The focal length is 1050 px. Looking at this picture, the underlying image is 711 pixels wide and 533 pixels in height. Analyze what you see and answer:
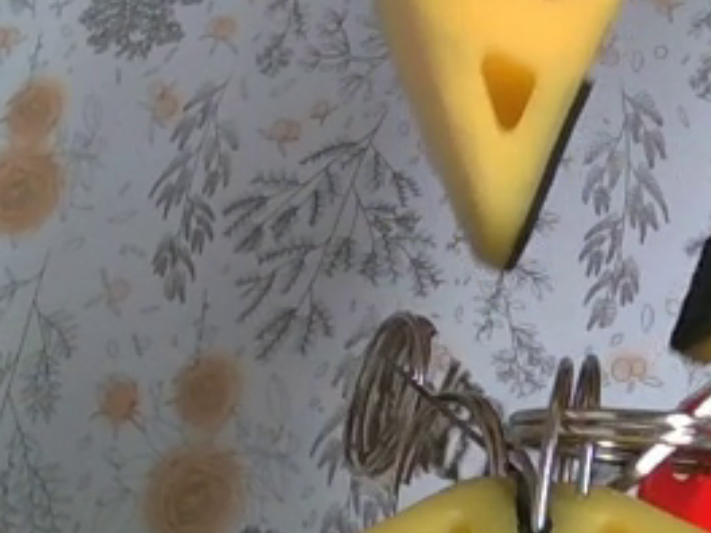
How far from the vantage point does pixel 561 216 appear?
433 millimetres

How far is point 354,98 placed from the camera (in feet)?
1.576

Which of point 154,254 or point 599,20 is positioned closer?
point 599,20

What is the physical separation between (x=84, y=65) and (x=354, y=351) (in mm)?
206

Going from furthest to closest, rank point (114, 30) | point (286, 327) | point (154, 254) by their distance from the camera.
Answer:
1. point (114, 30)
2. point (154, 254)
3. point (286, 327)

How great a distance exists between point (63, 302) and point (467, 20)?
1.383 feet

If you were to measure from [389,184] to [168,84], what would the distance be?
125mm

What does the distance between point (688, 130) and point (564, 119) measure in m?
0.366

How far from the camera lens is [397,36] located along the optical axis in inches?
3.71

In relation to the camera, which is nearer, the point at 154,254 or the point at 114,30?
the point at 154,254

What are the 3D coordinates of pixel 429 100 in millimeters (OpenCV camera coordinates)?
(7, -15, 92)

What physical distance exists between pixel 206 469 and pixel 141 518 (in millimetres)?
31

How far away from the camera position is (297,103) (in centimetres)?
48.7

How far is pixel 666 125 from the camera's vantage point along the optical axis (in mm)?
433

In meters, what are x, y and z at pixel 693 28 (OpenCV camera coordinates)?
(0.150, -0.106, 0.444)

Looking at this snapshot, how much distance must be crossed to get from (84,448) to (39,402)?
0.101 feet

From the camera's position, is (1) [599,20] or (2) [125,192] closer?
(1) [599,20]

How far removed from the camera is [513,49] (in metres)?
0.087

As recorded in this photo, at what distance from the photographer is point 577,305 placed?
419 millimetres

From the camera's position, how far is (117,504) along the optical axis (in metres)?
0.447

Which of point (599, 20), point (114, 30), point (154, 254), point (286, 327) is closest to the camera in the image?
point (599, 20)

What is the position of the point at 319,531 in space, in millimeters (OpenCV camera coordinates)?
(-12, 100, 419)

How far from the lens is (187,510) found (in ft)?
1.436
